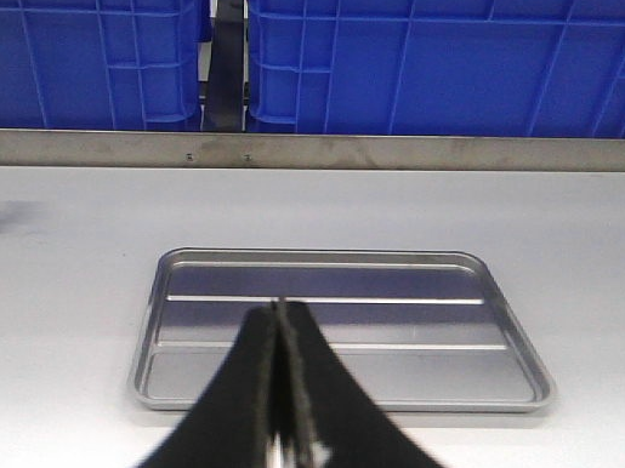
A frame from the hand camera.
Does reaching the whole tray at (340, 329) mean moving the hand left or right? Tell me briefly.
The answer is right.
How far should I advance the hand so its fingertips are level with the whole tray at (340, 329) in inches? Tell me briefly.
Something like 9 in.
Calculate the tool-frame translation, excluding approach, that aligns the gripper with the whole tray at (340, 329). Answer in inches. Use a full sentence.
It's 2 in right and 6 in down in the gripper's frame.
